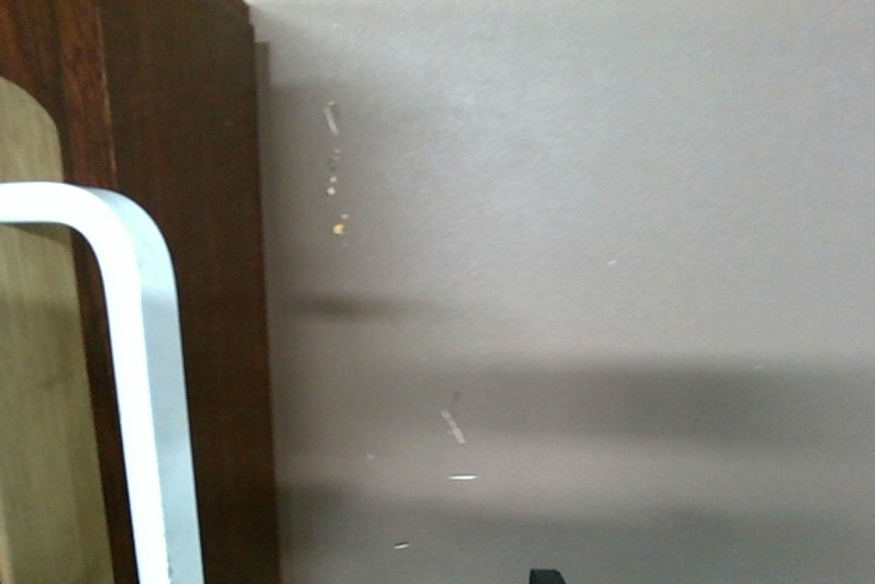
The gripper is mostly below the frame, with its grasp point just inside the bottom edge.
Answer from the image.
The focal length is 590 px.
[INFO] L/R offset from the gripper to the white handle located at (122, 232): Left by 4 cm
